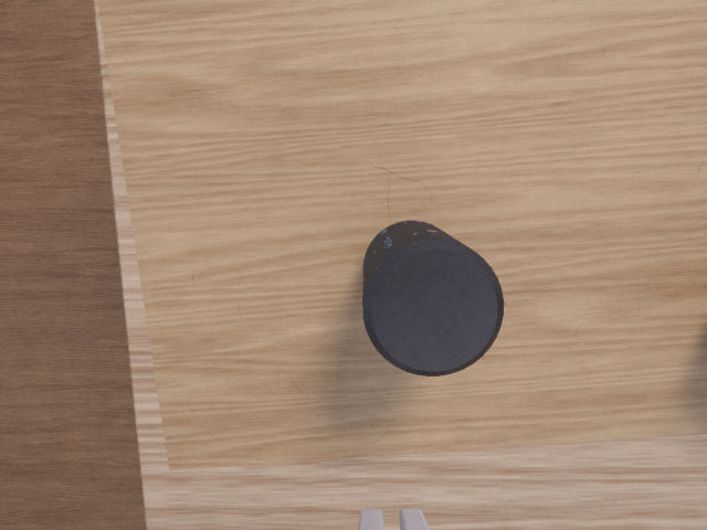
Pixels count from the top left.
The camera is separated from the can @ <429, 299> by 0.24 m.
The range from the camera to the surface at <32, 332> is 1.36 m.
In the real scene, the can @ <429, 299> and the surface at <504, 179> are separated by 0.15 m, point to point.
